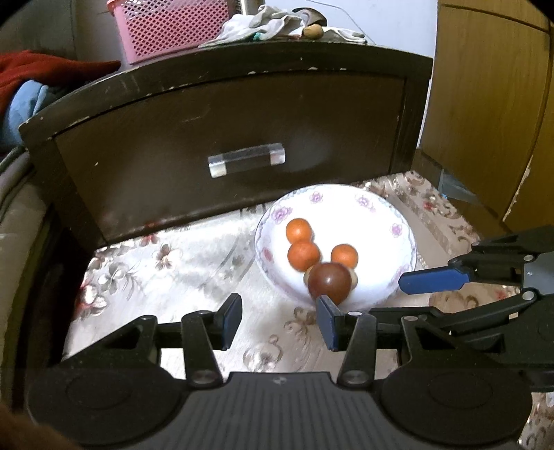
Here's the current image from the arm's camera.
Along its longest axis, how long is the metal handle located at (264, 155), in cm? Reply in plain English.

Measured end to end, the metal handle located at (264, 155) is approximately 8.9cm.

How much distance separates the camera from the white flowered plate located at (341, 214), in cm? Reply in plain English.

The distance between the lens and the white flowered plate located at (341, 214) is 32.5cm.

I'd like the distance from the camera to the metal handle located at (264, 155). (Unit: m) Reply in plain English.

From the lens, the metal handle located at (264, 155) is about 0.283m away.

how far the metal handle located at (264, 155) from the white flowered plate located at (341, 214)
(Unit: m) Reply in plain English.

Measured point to point, the metal handle located at (264, 155) and the white flowered plate located at (341, 214) are 0.124m apart.

